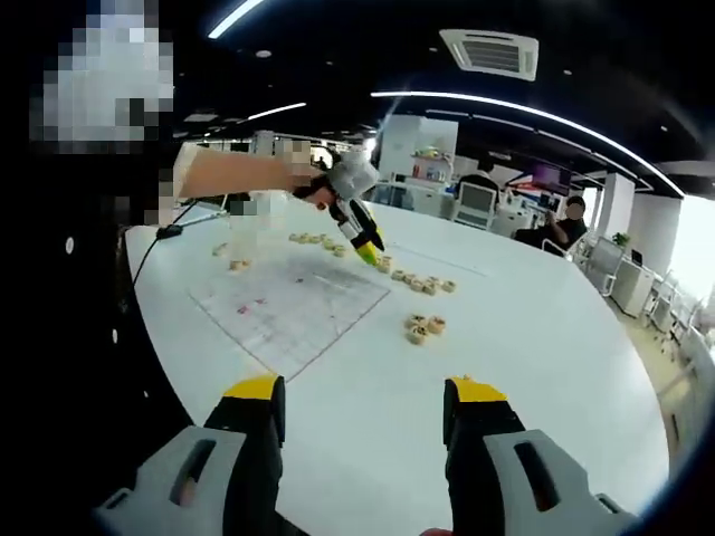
For this photo, is the surface at column 350, row 306 or the surface at column 525, row 390 closer to the camera?
=> surface at column 525, row 390
Compute the depth of the surface at column 317, row 136 in camera coordinates. Measure in millimeters. No need to be exact.
=> 4807
At what distance from the camera does the surface at column 189, row 273 appear? Measure in millimeters. No need to be exact.
=> 376
Measure the surface at column 246, row 310 to the surface at column 350, row 306, straight line. Measure in millimeters. No need to be exact.
=> 155
Compared with the surface at column 246, row 310, is the surface at column 497, row 180 closer to the camera?
=> no
Camera-to-surface at column 372, row 147 range? Measure in millimeters. No need to be exact.
=> 4804
